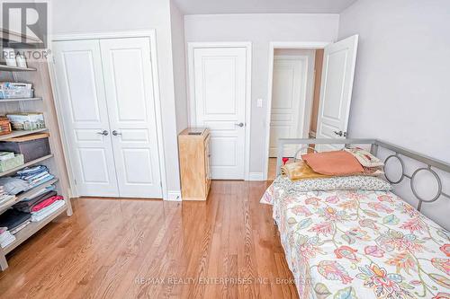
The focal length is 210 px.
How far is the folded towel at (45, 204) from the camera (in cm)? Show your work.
Edge pixels: (31, 211), (62, 196)
True span ≈ 35.8 cm
Span in pixels = sqrt((62 - 31)^2 + (211 - 196)^2) = 34 px
Depth = focal length * true span / span in pixels = 210 * 35.8 / 34 = 221.1 cm
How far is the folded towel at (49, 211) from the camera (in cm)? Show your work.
Edge pixels: (30, 219), (65, 202)
True span ≈ 39.8 cm
Span in pixels = sqrt((65 - 30)^2 + (219 - 202)^2) = 39 px
Depth = focal length * true span / span in pixels = 210 * 39.8 / 39 = 214.3 cm
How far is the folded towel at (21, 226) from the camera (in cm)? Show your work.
Edge pixels: (11, 233), (30, 220)
True span ≈ 21.5 cm
Span in pixels = sqrt((30 - 11)^2 + (233 - 220)^2) = 23 px
Depth = focal length * true span / span in pixels = 210 * 21.5 / 23 = 196.3 cm
